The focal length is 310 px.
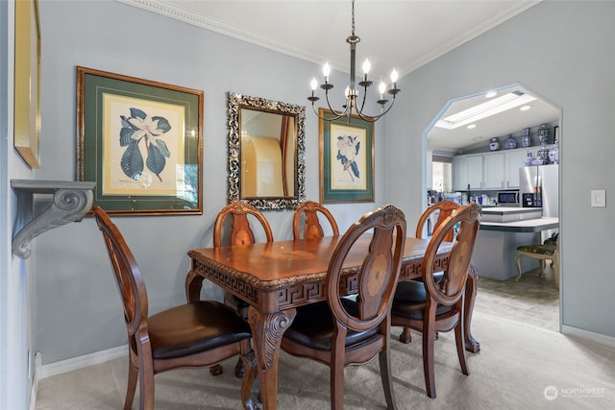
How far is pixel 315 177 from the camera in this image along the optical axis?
10.6ft

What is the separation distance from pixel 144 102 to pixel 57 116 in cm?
53

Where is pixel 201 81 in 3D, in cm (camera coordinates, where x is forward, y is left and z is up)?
(253, 86, 101)

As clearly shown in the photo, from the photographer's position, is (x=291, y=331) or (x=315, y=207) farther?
(x=315, y=207)

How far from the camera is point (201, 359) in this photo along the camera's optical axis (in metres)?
1.38

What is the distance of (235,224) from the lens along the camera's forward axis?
2490 millimetres

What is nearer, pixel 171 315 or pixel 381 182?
pixel 171 315

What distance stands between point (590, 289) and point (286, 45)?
3296mm

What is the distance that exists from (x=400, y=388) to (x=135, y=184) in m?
2.20

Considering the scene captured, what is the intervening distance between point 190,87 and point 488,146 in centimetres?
799

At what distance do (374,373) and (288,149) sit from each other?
202 cm

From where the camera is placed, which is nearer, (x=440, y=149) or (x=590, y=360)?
(x=590, y=360)

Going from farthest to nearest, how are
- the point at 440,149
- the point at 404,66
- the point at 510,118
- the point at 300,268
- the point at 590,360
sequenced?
the point at 440,149, the point at 510,118, the point at 404,66, the point at 590,360, the point at 300,268

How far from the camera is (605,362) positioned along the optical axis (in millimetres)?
2092

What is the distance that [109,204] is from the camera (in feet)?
7.04

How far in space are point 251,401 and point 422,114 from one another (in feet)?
10.7

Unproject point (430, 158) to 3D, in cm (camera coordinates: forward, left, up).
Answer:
(800, -317, 118)

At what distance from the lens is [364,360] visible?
1.48m

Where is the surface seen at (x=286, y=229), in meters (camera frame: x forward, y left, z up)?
(3.04, 0.20, -0.23)

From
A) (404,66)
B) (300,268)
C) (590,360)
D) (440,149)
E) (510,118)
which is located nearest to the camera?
(300,268)

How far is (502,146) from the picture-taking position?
7770 mm

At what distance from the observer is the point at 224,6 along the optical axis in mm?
2443

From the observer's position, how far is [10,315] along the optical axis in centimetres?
87
